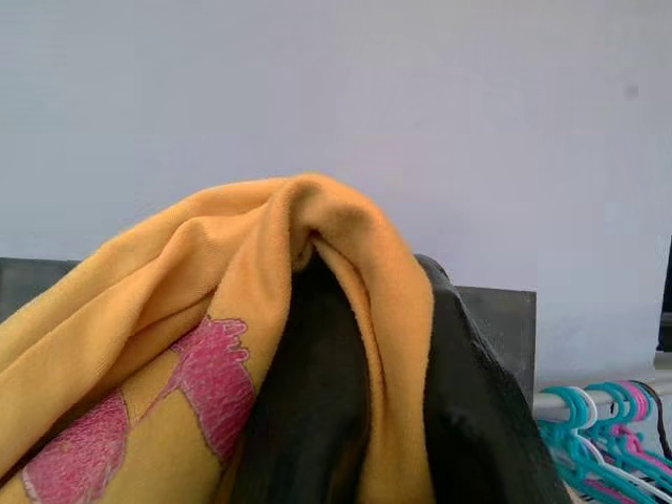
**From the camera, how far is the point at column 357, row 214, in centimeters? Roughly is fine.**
It's roughly 7 cm from the lens.

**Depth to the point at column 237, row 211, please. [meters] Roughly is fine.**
It's 0.09 m away.

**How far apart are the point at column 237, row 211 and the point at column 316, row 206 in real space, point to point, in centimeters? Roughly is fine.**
3 cm or so.

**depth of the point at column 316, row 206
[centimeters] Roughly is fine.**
I'd say 7 cm.

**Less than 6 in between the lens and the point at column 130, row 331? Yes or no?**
yes

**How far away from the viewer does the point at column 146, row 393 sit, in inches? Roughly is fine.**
It's roughly 3 in from the lens.

